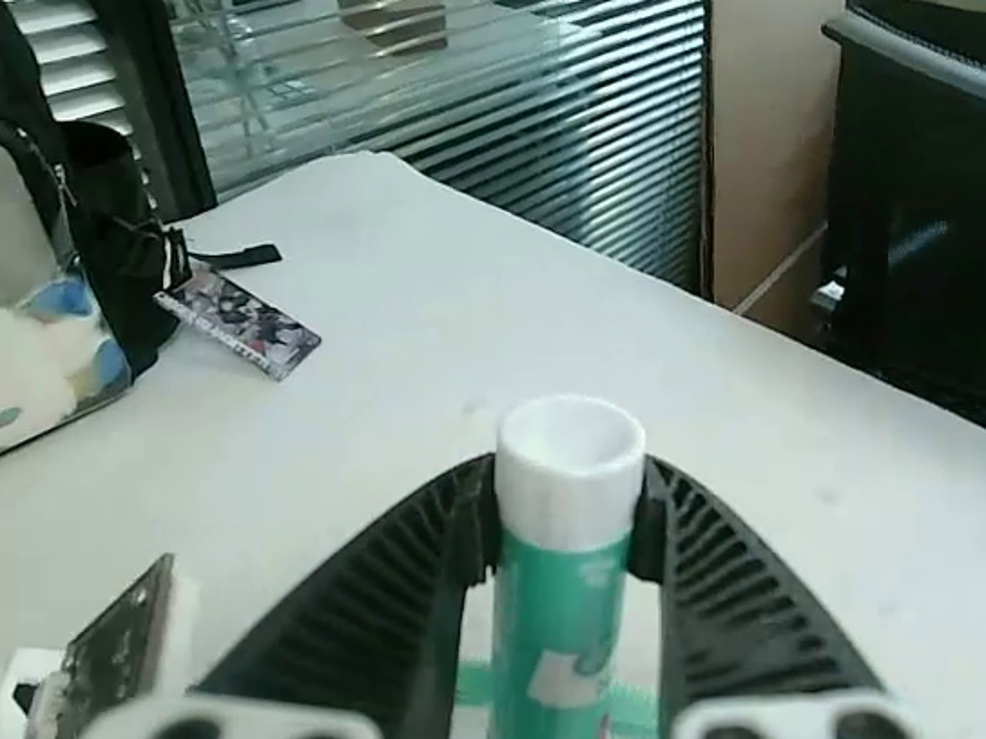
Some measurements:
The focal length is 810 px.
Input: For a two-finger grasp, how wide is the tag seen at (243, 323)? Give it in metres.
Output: Just about 0.04 m.
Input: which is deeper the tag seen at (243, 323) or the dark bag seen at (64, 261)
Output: the tag
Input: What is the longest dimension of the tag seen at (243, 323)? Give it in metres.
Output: Roughly 0.10 m.
